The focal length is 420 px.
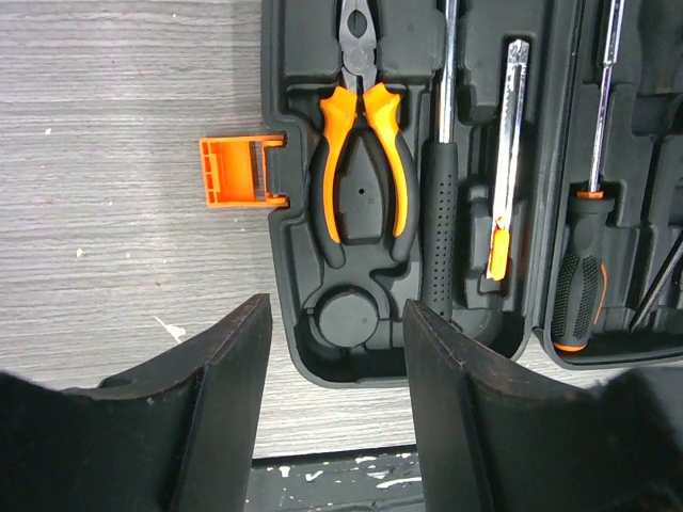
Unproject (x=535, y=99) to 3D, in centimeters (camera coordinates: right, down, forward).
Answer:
(10.0, -8.2, 21.4)

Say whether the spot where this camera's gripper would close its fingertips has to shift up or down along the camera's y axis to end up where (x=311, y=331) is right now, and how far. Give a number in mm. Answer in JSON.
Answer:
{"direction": "down", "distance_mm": 26}

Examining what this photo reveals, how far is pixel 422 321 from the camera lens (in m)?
0.116

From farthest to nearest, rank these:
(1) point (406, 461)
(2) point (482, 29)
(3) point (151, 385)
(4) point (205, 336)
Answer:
(1) point (406, 461)
(2) point (482, 29)
(4) point (205, 336)
(3) point (151, 385)

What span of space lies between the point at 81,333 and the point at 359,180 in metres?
0.187

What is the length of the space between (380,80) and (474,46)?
49mm

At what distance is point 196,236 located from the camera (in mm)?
239

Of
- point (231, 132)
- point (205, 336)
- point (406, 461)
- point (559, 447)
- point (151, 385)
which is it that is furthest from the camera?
point (406, 461)

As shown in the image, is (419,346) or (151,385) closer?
(151,385)

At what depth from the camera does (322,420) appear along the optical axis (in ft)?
0.938

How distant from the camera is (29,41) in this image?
0.664 feet

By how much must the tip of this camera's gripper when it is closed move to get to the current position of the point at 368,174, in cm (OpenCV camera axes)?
(1.6, -6.1, 7.1)

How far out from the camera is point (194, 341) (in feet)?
0.329

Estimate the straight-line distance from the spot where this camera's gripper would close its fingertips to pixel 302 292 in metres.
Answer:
0.081

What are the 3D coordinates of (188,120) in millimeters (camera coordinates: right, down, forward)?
(-81, -73, 221)

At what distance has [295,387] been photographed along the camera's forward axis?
0.905ft

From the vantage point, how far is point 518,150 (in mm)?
223

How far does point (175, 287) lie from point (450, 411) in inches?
8.07

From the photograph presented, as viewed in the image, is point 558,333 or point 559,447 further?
point 558,333

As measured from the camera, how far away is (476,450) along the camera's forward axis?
6.5 cm

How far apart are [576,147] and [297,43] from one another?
6.18 inches

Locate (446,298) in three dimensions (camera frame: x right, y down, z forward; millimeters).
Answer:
(61, 24, 246)

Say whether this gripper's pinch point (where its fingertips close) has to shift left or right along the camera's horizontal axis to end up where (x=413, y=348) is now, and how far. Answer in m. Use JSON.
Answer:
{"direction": "right", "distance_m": 0.023}

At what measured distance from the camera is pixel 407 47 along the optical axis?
0.656 feet

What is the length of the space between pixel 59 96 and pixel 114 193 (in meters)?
0.053

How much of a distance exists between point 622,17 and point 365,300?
0.202m

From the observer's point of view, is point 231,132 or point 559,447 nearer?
point 559,447
